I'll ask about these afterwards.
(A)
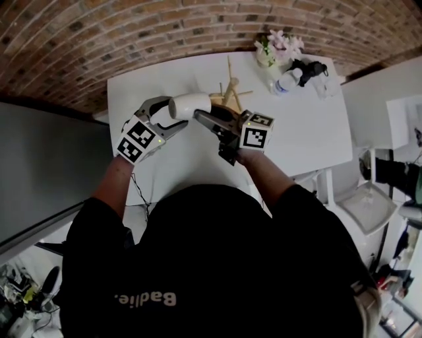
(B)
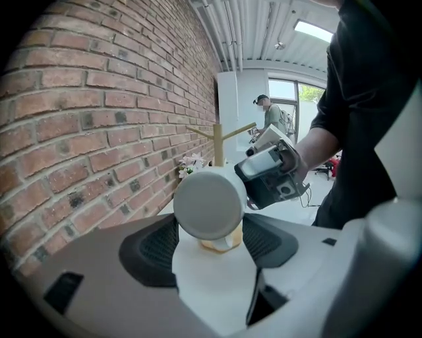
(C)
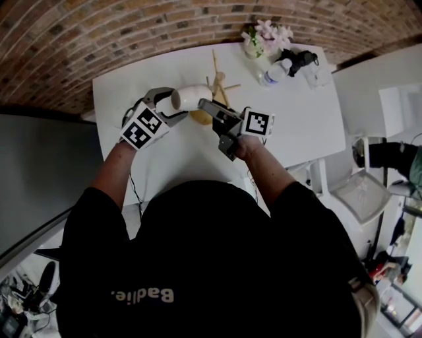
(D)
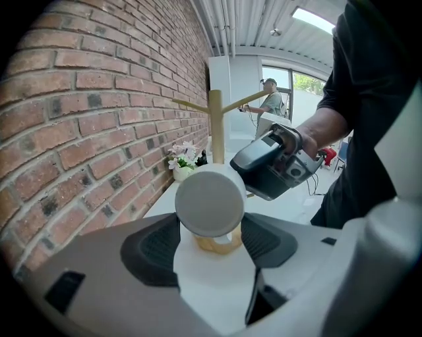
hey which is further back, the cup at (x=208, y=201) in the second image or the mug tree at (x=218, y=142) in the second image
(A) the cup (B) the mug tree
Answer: (B)
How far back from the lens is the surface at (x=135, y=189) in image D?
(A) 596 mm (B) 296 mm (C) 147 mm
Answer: (B)
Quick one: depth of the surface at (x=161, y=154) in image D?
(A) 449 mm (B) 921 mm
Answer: (A)
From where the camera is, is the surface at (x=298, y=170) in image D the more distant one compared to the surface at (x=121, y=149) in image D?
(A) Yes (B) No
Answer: (B)
